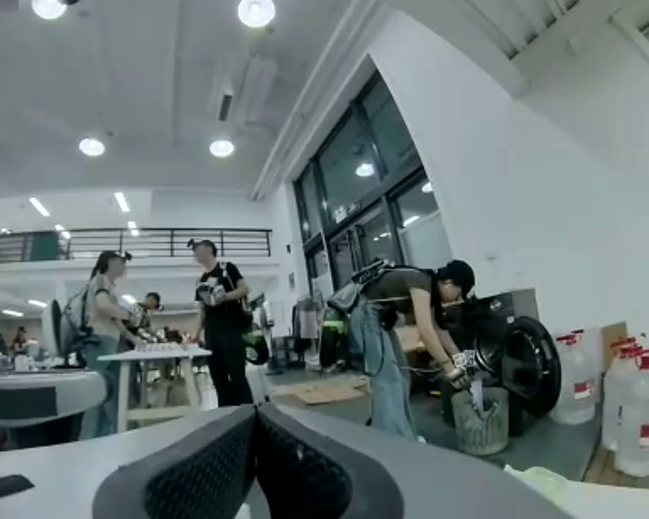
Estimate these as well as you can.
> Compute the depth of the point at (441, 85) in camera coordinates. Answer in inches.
99.6
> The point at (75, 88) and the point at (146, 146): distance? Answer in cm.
201.7
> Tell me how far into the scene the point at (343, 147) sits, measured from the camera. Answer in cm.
478.5
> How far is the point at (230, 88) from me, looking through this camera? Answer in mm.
3676
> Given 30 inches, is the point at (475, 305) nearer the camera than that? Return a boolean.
false
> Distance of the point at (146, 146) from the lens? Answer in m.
4.693
